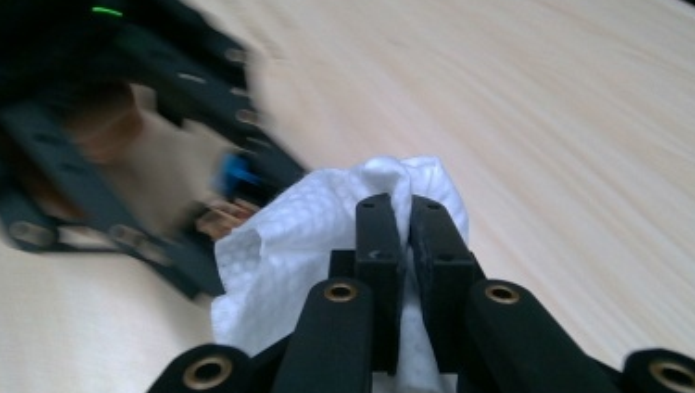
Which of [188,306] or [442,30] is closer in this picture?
[188,306]

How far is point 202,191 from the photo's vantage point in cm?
20.8

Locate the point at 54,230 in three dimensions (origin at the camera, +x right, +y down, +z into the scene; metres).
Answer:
(-0.083, 0.010, 0.116)

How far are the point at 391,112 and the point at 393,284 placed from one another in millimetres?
188

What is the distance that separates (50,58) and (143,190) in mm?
100

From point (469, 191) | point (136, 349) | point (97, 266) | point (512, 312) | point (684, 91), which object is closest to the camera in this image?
point (512, 312)

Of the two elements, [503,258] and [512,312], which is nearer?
[512,312]

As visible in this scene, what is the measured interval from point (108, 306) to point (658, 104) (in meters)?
0.334

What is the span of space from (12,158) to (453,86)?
0.228 meters

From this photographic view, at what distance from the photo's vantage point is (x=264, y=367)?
0.203ft

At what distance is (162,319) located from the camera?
0.558ft

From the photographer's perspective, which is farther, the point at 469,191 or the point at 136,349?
the point at 469,191

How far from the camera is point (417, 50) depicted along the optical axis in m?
0.284

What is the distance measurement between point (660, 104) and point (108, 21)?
308 millimetres

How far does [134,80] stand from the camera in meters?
0.139

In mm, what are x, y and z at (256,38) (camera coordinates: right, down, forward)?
(-64, -112, 287)

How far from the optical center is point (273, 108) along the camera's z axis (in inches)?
9.67

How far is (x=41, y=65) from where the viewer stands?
0.379ft

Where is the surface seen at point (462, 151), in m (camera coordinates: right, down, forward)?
(0.066, -0.026, 0.229)

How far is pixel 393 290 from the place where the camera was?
2.81 inches

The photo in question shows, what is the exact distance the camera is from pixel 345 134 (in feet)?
0.770

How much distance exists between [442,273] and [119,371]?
0.147m

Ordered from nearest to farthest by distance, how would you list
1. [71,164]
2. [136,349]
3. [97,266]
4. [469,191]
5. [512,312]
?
1. [512,312]
2. [71,164]
3. [136,349]
4. [97,266]
5. [469,191]
